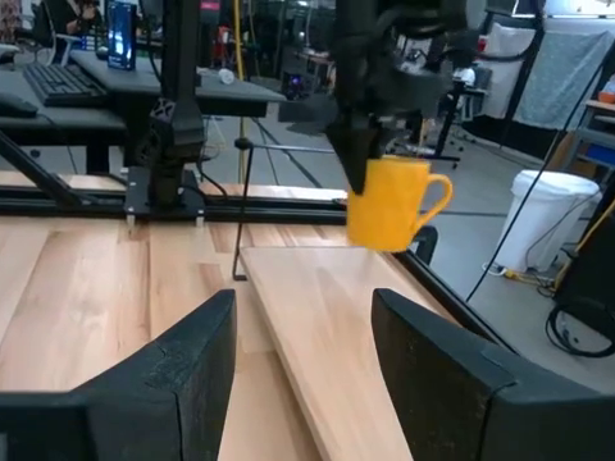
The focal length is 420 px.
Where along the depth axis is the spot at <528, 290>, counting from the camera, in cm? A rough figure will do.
246 cm
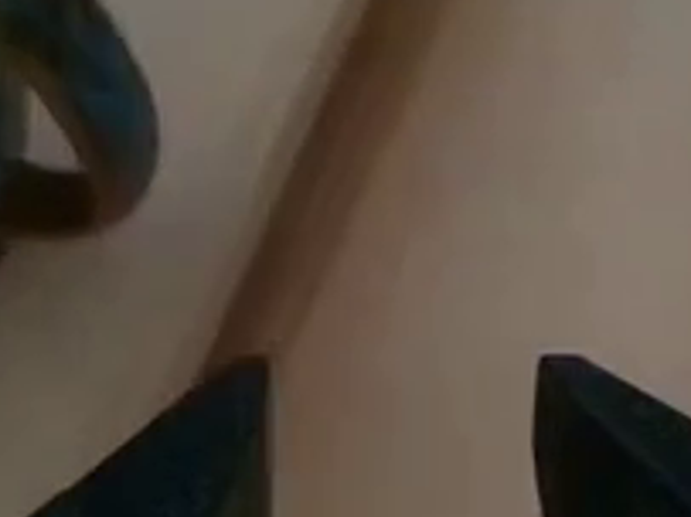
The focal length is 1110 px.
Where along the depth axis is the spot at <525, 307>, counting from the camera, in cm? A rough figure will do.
26 cm
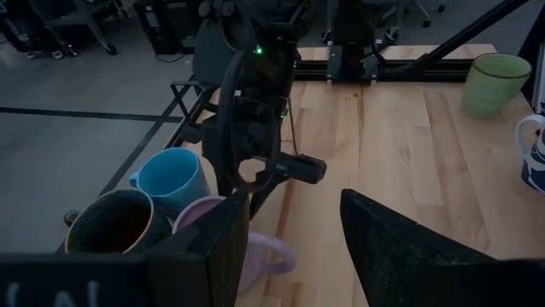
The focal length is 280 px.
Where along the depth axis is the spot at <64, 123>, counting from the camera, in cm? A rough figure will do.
242 cm
